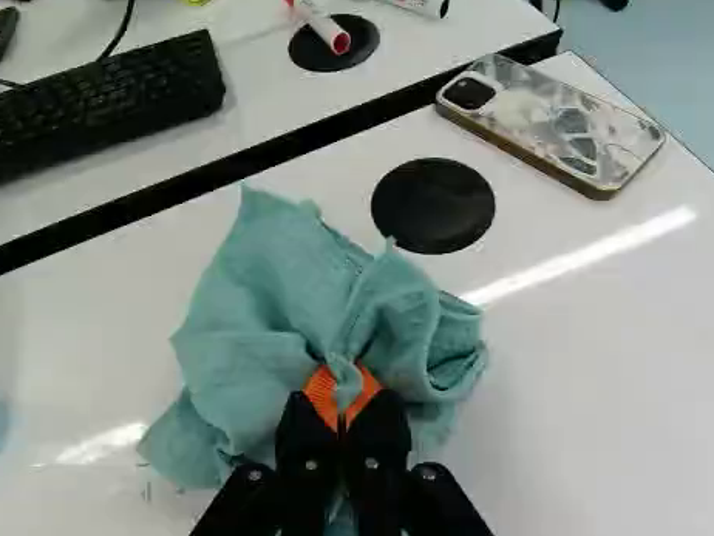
Judging by the image, how wide do you think the black disc at [433, 203] is? -> That'd be about 8.9cm.
